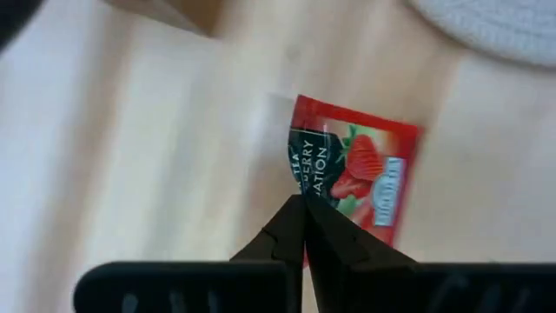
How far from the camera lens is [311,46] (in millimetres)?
145

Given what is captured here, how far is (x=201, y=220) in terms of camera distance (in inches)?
6.53

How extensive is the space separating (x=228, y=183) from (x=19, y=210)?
0.160 meters

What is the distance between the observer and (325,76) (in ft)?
0.473

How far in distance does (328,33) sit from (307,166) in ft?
0.228

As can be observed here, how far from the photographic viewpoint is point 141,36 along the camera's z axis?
6.54 inches

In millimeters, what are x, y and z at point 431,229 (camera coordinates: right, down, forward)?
(75, 35, 138)

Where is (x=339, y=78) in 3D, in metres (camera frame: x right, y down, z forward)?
(0.030, -0.041, 0.143)

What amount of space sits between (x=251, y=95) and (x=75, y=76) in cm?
12.0

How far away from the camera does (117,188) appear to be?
0.177 meters

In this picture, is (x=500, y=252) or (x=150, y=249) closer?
(x=500, y=252)

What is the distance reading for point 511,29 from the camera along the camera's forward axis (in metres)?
0.120

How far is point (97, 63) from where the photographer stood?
6.85 inches

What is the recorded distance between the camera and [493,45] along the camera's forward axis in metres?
0.123

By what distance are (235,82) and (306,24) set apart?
4.8 cm

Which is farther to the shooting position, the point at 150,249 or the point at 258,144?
the point at 150,249

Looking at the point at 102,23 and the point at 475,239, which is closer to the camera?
the point at 475,239
